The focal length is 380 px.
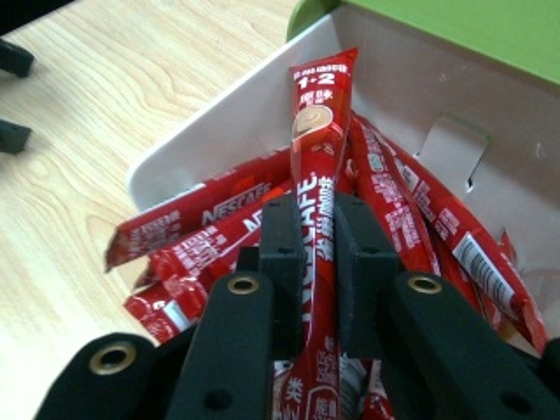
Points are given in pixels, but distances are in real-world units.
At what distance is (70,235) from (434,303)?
24.0 cm

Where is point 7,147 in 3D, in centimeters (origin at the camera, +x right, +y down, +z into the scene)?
(-19.8, -4.5, 27.1)

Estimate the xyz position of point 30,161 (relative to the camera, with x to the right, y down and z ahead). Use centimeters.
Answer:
(-18.6, -3.6, 27.9)

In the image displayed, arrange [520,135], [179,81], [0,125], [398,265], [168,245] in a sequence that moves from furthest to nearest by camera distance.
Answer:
[179,81] → [0,125] → [520,135] → [168,245] → [398,265]

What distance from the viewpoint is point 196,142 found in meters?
0.139

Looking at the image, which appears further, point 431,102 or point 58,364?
point 58,364

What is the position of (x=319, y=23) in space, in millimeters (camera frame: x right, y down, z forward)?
(16, -78, 158)

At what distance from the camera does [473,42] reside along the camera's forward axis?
129 mm

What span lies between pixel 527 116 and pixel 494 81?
1.9 cm

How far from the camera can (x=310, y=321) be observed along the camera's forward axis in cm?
8.4

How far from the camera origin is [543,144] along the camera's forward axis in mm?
155

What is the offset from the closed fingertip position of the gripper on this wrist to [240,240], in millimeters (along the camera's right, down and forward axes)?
(-21, 5, 26)

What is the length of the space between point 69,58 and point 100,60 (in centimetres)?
3.2

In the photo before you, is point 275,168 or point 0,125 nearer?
point 275,168

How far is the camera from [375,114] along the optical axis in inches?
8.15

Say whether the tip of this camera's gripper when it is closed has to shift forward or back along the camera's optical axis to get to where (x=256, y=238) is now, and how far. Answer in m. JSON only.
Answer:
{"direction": "forward", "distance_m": 0.025}

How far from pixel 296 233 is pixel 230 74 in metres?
0.272

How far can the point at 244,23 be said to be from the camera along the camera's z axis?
365 millimetres

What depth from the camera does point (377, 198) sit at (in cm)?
15.3

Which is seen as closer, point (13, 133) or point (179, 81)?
point (13, 133)

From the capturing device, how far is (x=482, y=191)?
7.68 inches

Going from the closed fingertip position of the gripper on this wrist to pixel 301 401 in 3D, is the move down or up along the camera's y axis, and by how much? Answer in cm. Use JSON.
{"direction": "down", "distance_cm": 3.3}

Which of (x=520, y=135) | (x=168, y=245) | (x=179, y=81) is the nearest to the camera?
(x=168, y=245)

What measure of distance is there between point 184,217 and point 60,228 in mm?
152

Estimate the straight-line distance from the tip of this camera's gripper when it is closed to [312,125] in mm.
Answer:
35

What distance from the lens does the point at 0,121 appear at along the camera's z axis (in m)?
0.262

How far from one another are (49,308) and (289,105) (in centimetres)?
17.8
